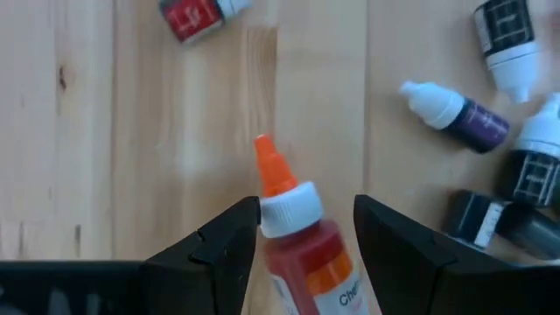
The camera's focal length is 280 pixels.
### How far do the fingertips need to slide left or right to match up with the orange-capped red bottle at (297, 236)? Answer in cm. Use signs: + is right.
-0.4

